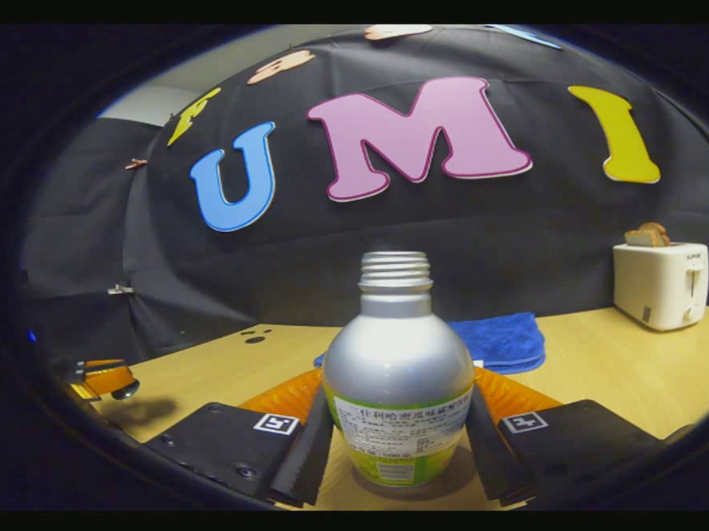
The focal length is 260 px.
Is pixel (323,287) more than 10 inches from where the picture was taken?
yes
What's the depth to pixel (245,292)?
22.5 inches
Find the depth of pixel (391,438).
2.9 inches
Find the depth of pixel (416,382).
2.9 inches
